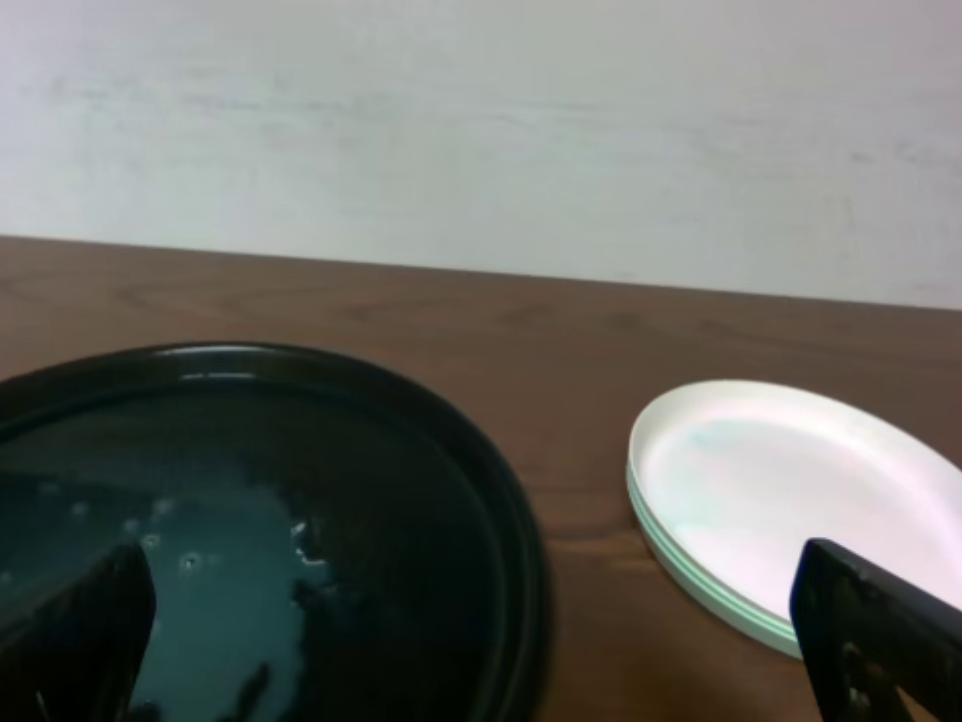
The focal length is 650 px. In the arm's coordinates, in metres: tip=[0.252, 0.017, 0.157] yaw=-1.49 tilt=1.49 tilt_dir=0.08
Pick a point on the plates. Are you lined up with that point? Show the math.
Plates: at (828, 500)
Where the gripper would land, going straight down: below the picture
Error right in the picture: about 0.206 m
Error up in the picture: about 0.210 m
Picture right, in the arm's axes = (cos(yaw), sin(yaw)) = (cos(-1.49), sin(-1.49)) = (0.081, -0.997)
Picture up, in the arm's axes = (-sin(yaw), cos(yaw)) = (0.997, 0.081)
Move = error right * picture right + error up * picture up = 0.206 * (0.081, -0.997) + 0.210 * (0.997, 0.081) = (0.226, -0.188) m
New position = tip + move = (0.252, 0.017) + (0.226, -0.188) = (0.478, -0.171) m
Distance to move = sqrt(0.226^2 + (-0.188)^2) = 0.294 m
Lined up (within 0.02 m)? 0.294 >= 0.02, so no
